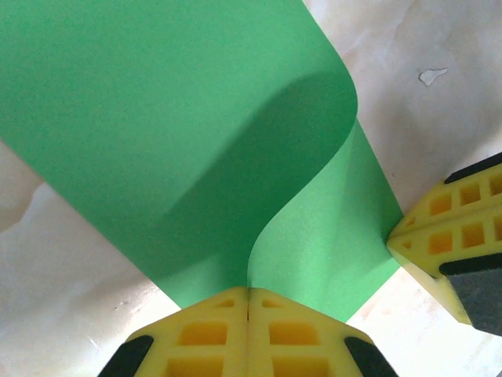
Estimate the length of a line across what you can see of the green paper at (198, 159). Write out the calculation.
True size ≈ 12.4 cm
Endpoints: (23, 159), (375, 159)
Apparent size = 375 − 23 = 352 px
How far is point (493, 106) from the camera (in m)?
0.151
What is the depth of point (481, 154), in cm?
15.5
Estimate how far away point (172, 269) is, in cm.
10.7
